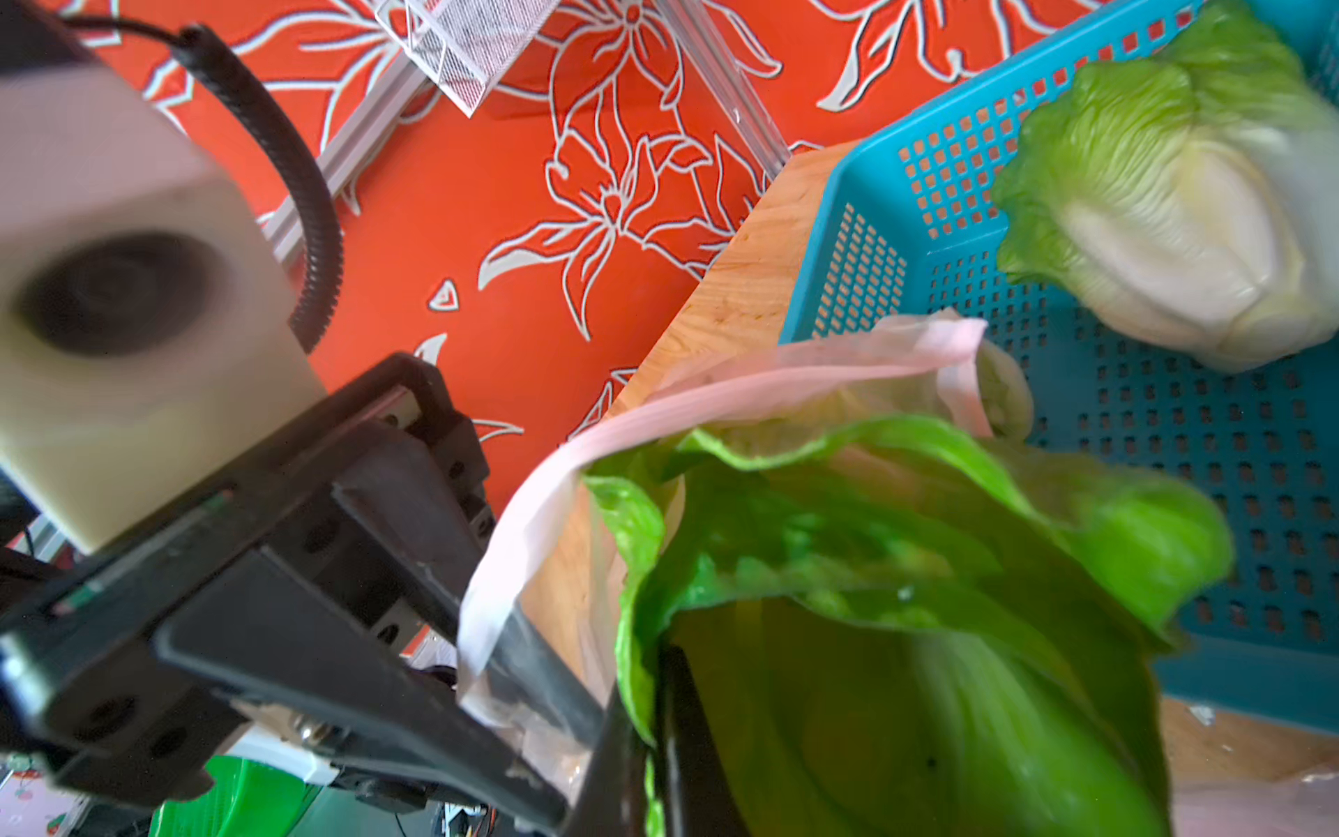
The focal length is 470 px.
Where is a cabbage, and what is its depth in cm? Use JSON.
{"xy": [1164, 193], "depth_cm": 22.0}
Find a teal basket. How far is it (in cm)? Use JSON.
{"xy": [909, 231], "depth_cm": 40.3}
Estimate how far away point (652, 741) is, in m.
0.07
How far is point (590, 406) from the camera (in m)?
0.74
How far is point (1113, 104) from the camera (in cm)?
25.1
